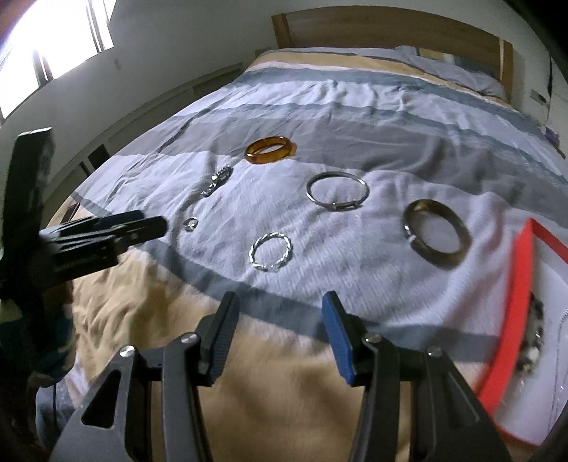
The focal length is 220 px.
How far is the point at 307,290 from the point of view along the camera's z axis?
0.533ft

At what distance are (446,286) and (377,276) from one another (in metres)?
0.062

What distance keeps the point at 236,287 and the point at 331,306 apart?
3.77 inches

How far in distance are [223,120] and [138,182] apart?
251mm

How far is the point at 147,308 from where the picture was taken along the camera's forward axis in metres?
0.171

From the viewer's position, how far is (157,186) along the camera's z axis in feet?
1.055

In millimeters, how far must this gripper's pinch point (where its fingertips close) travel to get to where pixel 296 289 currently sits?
37

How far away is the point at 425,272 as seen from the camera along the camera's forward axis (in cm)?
15.0

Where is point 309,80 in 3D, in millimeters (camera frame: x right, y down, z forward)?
(110, -615, 677)

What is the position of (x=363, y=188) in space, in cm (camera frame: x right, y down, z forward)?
(9.1, -5.5, 22.4)

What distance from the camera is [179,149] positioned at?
40.9cm

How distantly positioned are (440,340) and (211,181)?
0.318 metres

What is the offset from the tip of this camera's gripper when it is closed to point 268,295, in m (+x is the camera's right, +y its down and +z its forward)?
(-0.011, 0.007, 0.037)

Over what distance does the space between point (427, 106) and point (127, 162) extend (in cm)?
81.8

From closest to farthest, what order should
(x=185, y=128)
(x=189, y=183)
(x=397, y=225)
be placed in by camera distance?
(x=397, y=225)
(x=189, y=183)
(x=185, y=128)

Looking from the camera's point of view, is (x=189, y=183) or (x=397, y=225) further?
(x=189, y=183)

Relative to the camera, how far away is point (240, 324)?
6.10 inches

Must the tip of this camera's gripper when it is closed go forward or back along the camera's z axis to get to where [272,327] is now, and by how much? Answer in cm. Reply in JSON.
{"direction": "forward", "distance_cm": 1.9}

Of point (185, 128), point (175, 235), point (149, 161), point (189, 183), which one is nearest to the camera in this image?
point (175, 235)

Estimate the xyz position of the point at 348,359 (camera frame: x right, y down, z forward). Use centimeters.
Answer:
(2.5, 4.5, 7.0)

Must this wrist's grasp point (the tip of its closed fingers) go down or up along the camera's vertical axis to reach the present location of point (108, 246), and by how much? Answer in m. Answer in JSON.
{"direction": "up", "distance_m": 0.032}

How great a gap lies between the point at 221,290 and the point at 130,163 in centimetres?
49.9

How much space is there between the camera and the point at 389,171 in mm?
234

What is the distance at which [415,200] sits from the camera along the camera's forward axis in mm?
193

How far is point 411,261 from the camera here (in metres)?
0.159

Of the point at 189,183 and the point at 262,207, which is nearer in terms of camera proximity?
the point at 262,207

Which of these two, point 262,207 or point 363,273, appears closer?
point 363,273
